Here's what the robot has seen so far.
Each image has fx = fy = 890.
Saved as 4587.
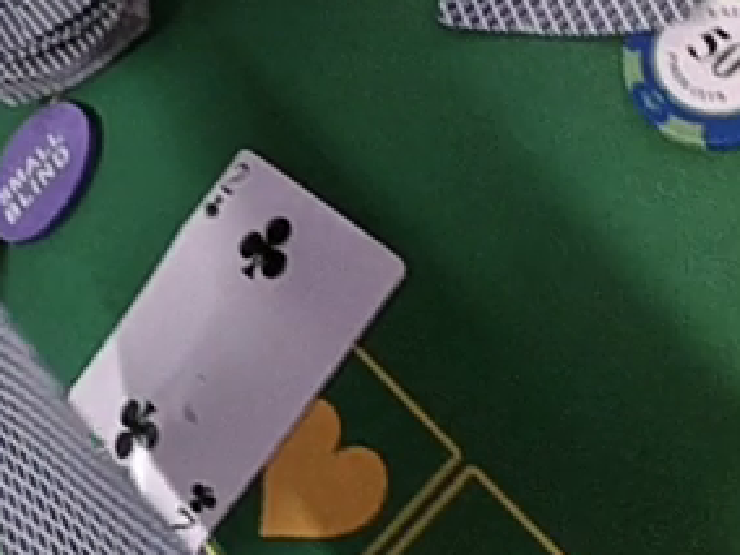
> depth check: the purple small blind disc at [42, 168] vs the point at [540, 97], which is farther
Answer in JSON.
{"estimate": "purple small blind disc at [42, 168]"}
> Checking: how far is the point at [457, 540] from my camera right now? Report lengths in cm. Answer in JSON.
{"estimate_cm": 15.9}
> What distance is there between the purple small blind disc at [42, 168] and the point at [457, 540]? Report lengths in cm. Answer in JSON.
{"estimate_cm": 16.9}
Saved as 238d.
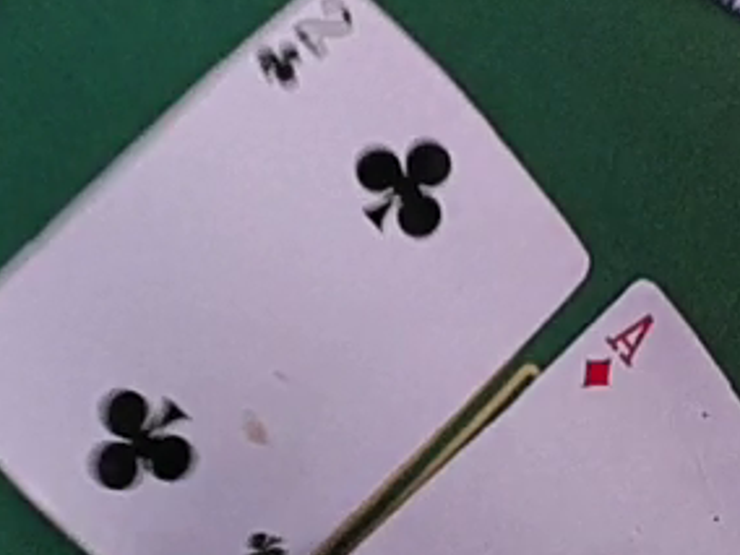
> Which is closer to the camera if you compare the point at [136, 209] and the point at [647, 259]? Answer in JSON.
{"estimate": "point at [136, 209]"}
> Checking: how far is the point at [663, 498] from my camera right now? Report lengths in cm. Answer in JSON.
{"estimate_cm": 14.2}
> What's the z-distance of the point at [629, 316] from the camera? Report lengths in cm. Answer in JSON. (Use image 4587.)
{"estimate_cm": 15.7}
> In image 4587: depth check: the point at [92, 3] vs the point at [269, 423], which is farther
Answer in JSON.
{"estimate": "point at [92, 3]"}
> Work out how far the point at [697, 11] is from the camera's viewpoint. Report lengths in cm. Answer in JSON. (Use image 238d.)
{"estimate_cm": 14.4}
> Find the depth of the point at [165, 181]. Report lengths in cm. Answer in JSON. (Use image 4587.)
{"estimate_cm": 22.9}
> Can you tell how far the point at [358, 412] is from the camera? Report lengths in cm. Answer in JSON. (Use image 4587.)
{"estimate_cm": 17.8}
